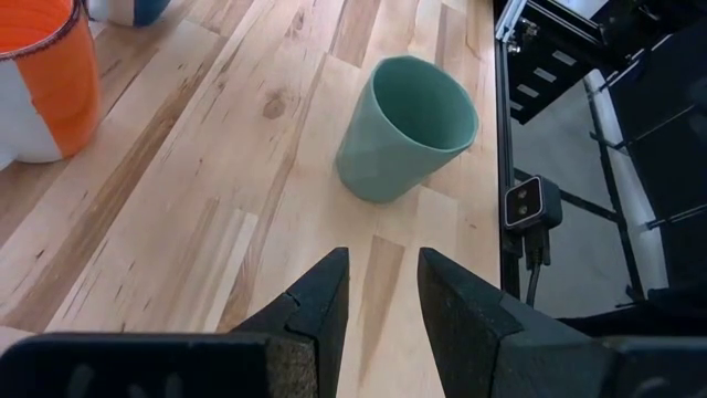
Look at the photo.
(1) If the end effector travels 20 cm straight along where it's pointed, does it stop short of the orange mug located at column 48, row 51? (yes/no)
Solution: No.
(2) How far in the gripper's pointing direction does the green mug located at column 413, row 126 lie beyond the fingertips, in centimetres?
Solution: Estimated 23.0 cm.
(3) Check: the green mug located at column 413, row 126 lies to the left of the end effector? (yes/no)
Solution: No.
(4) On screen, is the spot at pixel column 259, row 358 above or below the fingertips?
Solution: The spot at pixel column 259, row 358 appears below the fingertips in the camera image.
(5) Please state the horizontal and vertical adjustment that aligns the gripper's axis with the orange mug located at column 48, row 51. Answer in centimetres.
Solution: It's 16.0 cm to the left and 6.5 cm up.
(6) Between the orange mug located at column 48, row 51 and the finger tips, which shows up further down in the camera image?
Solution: In the camera image, the finger tips appear further down.
